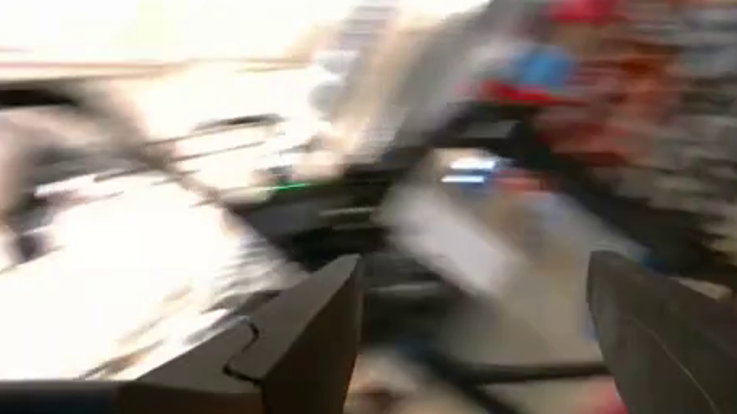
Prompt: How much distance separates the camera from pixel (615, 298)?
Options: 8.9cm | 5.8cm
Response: 8.9cm

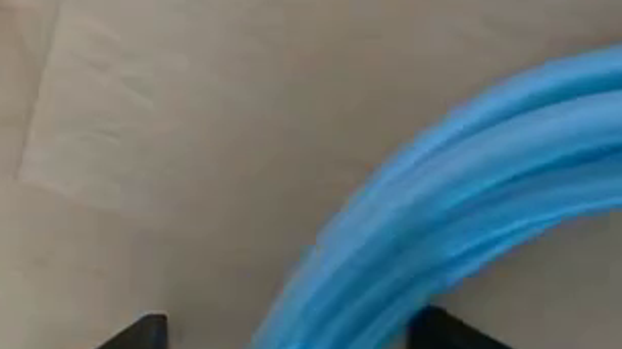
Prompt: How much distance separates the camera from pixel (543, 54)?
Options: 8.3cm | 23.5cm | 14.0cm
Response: 8.3cm

